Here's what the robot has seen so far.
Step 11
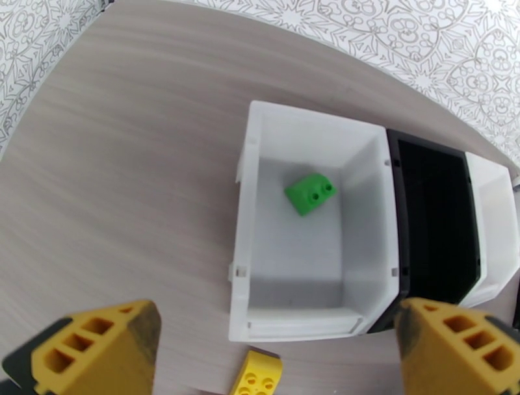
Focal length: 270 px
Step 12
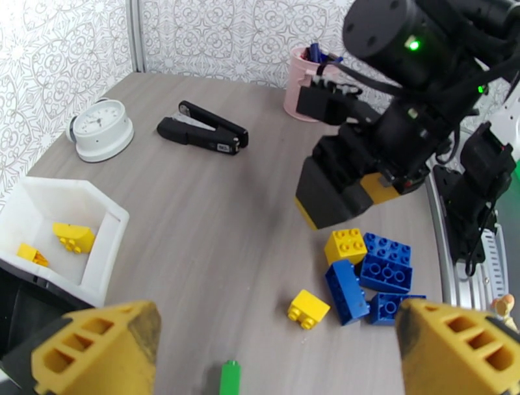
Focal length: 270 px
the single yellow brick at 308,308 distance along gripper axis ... 4 inches
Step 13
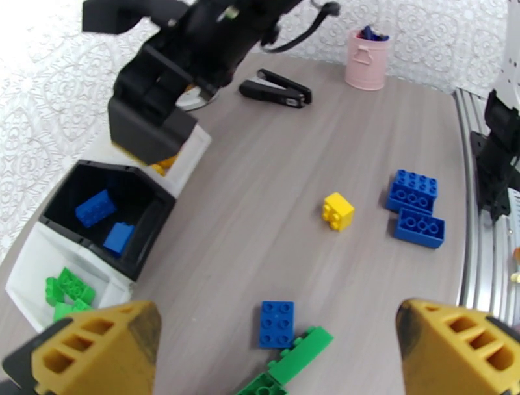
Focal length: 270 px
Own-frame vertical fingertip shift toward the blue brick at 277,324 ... Down
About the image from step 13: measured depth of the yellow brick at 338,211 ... 12 inches
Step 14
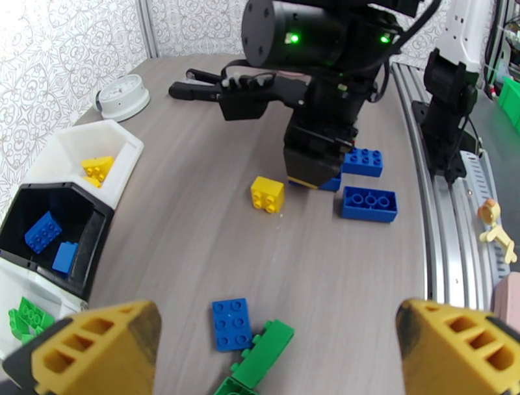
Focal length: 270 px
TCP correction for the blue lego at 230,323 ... Left: 2 inches, down: 5 inches
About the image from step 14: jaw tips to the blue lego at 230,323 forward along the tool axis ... 3 inches
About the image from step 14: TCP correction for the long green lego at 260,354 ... Left: 0 inches, down: 5 inches
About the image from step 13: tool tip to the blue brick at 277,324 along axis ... 4 inches
